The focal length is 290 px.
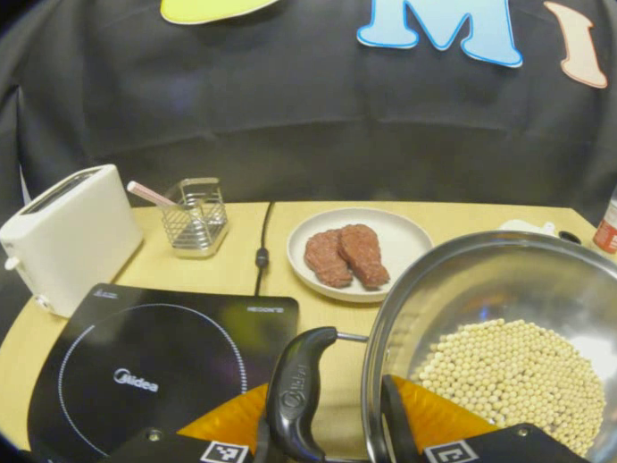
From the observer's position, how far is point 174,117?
1.676 feet

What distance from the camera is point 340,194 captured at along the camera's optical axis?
2.004 feet

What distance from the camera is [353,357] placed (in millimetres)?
270

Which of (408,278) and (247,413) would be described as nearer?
(247,413)

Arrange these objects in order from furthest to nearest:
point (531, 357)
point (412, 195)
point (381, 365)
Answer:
point (412, 195) → point (531, 357) → point (381, 365)

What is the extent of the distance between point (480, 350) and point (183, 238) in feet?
1.439

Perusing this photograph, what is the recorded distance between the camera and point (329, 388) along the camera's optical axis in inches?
9.43

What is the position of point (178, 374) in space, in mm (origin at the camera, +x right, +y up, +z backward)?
(-119, -140, -203)

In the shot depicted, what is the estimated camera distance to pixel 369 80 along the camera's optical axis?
46.5cm

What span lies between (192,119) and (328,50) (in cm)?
30.8

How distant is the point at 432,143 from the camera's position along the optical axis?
529mm

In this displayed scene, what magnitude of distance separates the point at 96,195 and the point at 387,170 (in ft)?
1.801

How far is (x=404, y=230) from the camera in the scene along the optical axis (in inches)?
17.92

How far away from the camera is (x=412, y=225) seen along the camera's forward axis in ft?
1.465

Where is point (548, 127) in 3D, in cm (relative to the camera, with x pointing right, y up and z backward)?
(56.4, 29.7, -46.0)

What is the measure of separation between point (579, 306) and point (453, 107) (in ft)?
1.598

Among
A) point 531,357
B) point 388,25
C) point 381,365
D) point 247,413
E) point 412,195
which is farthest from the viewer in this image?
point 412,195

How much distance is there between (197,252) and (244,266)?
8.6cm

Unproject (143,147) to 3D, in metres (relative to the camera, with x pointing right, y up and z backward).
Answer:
(-0.380, 0.214, -0.546)

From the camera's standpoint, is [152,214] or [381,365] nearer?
[381,365]

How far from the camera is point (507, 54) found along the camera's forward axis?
0.381 m

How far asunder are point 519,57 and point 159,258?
0.860 m
